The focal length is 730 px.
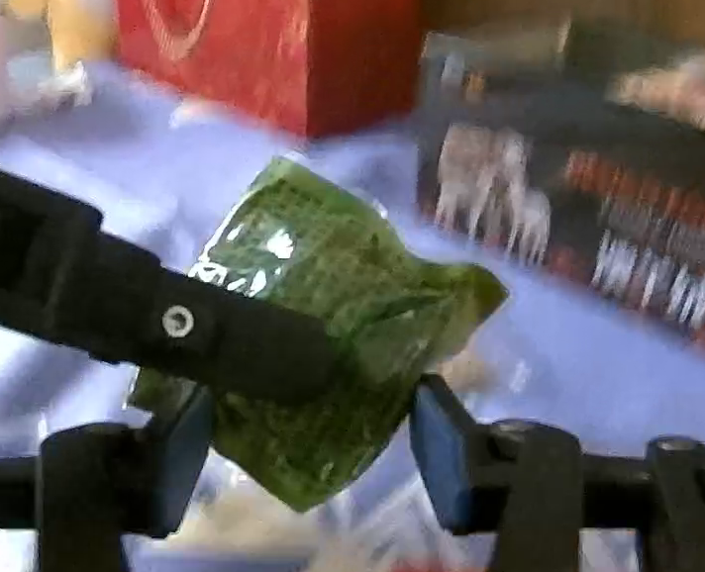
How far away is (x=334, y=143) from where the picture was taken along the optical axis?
0.422 metres

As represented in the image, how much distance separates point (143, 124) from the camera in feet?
1.456

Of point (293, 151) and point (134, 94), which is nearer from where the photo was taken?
point (293, 151)

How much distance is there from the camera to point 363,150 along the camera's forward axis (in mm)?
405

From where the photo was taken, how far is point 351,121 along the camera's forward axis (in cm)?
44.8

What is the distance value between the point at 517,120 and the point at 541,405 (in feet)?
0.384

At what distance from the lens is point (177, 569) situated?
0.174 m

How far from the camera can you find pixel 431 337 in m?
0.135

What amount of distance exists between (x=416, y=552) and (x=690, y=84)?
0.274 m

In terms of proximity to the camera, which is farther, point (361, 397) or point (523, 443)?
point (361, 397)

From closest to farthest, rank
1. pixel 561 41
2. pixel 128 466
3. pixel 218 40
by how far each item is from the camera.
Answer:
pixel 128 466 < pixel 561 41 < pixel 218 40

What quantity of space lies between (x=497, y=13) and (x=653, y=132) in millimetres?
246

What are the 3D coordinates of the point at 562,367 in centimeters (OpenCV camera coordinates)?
(7.2, 2.8, 24.4)

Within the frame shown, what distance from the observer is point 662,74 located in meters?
0.346

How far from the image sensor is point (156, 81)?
1.654 ft

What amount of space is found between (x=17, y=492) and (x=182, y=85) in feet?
1.460

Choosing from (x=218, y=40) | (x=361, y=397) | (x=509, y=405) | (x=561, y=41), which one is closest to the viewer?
(x=361, y=397)

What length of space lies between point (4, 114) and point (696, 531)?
0.499 metres

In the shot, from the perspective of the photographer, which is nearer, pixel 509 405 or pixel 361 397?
pixel 361 397

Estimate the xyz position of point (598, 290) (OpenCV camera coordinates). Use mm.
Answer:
(97, 3, 279)

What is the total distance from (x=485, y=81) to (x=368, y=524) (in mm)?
183

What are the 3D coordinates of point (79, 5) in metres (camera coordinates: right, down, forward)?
(-0.216, -0.221, 0.527)

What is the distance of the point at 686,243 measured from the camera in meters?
0.244
